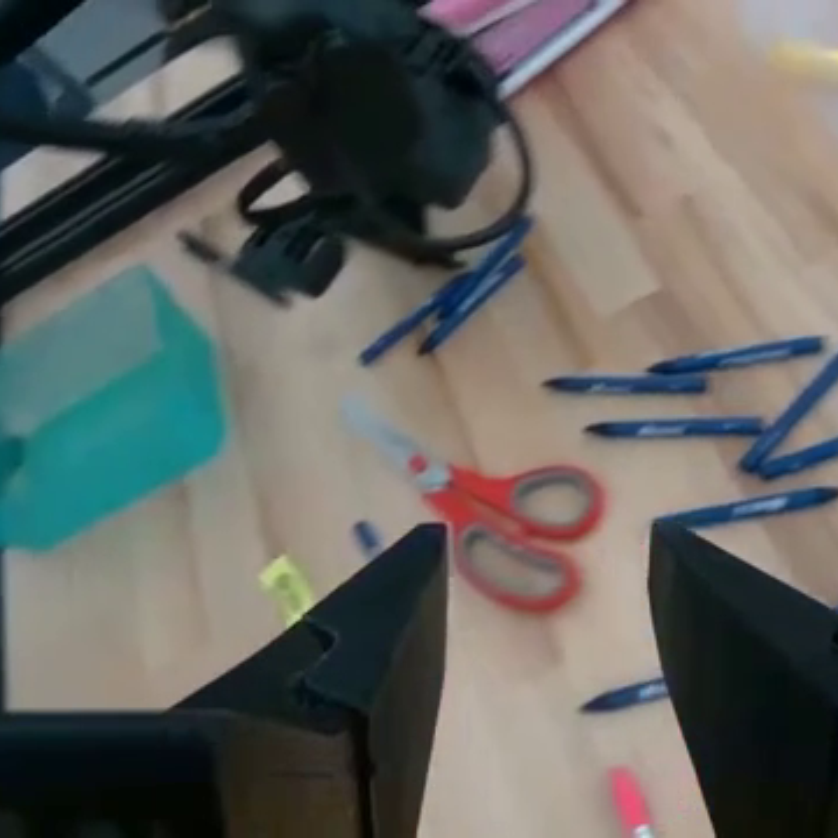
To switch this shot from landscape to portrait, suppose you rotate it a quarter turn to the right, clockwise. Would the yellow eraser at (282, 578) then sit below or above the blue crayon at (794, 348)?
Above

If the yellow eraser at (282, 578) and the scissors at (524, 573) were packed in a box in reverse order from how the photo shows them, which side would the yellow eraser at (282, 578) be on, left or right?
Right

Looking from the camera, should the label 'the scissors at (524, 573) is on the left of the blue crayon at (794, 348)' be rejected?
No

